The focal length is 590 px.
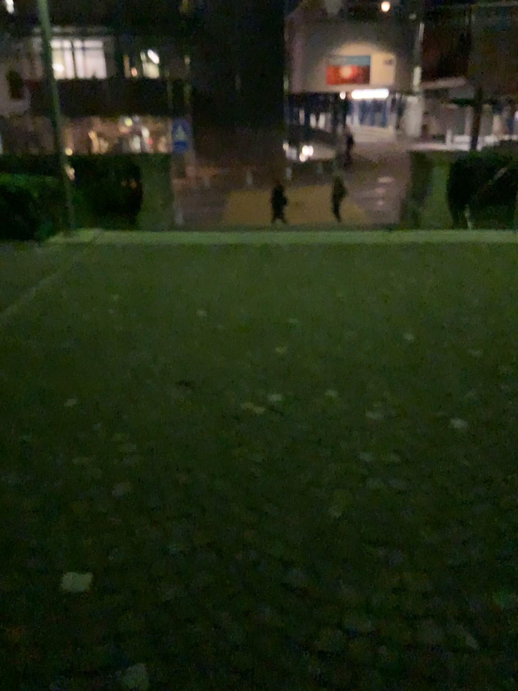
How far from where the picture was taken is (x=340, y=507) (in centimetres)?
237

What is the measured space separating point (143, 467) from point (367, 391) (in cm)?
138

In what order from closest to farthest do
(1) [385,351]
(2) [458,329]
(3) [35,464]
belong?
(3) [35,464] → (1) [385,351] → (2) [458,329]

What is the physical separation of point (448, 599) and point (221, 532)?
83 centimetres

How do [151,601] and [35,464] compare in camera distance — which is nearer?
[151,601]

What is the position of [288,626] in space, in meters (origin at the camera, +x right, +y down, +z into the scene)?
(0.10, 0.89, 1.81)

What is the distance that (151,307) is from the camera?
16.1 ft

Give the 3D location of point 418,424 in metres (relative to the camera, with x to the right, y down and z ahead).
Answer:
(0.82, 0.44, 3.01)

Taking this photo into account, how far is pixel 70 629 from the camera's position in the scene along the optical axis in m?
1.81

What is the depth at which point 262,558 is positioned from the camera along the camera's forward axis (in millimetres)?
2096

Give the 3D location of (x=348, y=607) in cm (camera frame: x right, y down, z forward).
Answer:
(29, 86, 187)

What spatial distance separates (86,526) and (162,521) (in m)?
0.29

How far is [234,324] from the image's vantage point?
14.8 feet

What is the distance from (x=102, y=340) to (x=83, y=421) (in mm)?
1224

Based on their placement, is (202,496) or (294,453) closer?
(202,496)

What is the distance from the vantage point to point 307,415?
3.11 metres

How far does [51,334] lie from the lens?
169 inches

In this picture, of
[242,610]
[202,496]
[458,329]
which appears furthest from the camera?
[458,329]

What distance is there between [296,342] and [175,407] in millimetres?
1207

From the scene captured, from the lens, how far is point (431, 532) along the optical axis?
7.32ft

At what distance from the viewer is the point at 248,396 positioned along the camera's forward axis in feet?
10.9

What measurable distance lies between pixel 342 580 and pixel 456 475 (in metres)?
0.85

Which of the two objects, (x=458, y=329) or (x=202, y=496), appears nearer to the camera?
(x=202, y=496)
